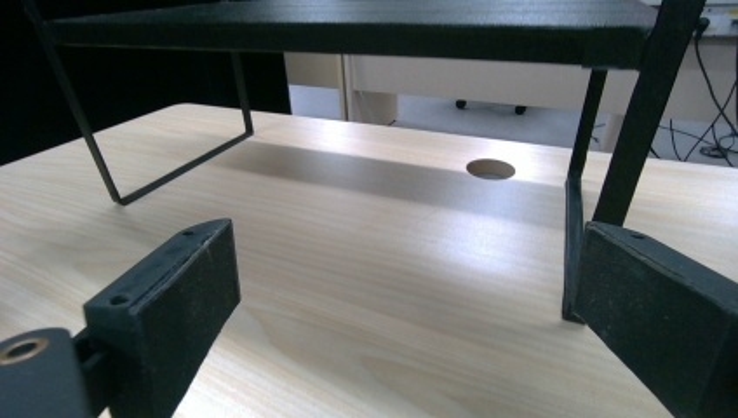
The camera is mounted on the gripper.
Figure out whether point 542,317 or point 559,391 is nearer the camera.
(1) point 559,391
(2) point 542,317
1
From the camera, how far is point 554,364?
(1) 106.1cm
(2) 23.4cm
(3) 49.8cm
2
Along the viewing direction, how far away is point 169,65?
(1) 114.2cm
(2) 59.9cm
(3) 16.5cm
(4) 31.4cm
1
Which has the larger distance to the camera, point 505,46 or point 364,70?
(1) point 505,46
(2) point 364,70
2
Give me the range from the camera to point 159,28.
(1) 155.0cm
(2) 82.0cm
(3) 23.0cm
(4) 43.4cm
3
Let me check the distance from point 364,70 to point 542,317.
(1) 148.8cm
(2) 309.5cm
1
